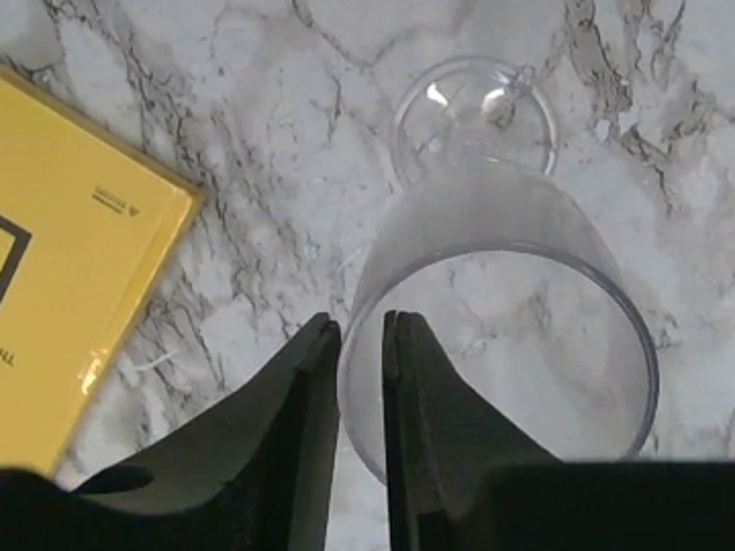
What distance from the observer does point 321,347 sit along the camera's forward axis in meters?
0.124

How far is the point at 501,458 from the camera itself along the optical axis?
0.081m

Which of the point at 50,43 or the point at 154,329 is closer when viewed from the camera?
the point at 50,43

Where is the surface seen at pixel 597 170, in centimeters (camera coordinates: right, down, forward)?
(9.5, -4.3, 32.5)

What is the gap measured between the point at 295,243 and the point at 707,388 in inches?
7.61

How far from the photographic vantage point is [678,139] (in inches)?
12.44

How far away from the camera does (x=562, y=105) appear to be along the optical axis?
0.318m

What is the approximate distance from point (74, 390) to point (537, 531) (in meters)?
0.382

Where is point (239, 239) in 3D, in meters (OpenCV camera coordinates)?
(-0.056, -0.016, 0.358)

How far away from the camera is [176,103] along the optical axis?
0.341 m

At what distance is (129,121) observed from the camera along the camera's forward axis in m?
0.347

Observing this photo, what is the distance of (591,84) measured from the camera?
1.029ft

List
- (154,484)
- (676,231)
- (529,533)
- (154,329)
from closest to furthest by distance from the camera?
(529,533) → (154,484) → (676,231) → (154,329)

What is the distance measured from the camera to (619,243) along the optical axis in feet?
1.095

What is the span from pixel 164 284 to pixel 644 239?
21.4cm

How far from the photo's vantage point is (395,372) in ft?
0.367

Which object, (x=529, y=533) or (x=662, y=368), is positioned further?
(x=662, y=368)

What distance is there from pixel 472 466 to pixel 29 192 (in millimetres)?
317

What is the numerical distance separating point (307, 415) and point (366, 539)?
1.050 feet

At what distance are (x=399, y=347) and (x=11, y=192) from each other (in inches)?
11.12

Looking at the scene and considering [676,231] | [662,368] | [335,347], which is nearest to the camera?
[335,347]

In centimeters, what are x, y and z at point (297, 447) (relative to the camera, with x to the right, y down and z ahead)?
(-0.8, 2.0, 9.6)

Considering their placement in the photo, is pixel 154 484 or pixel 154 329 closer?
pixel 154 484
